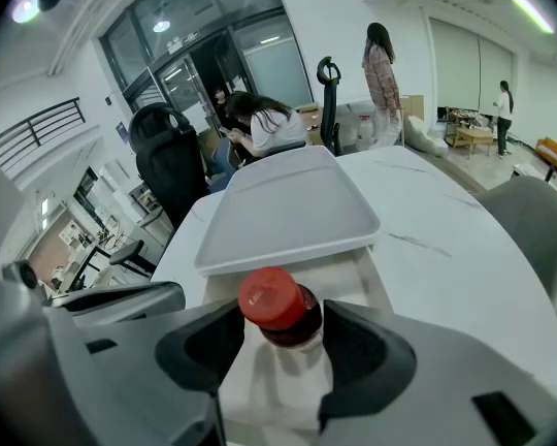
In this picture, how far from the camera is the point at <236, 236>? (Unit: centimeters) Digits only.
Answer: 17.3
Which is closer to the camera if you compare the point at <299, 236> and the point at <315, 163>?
Answer: point at <299, 236>
What's the straight distance from the point at <315, 163> over to the point at <426, 206>? (Unit: centimeters) Digits only.
Answer: 20.1
Taking the point at <301, 204> as the closer one, how much farther is the point at <216, 222>? (Unit: centimeters) Digits only.
Answer: 3.4
Is the point at <141, 246> nearer to the point the photo was taken from than the point at <426, 206>? (yes/no)
Answer: no
What's the 3D distance the point at <216, 222> to the point at <299, 236>? (Unit: centimeters) Digits only.
Answer: 12.6
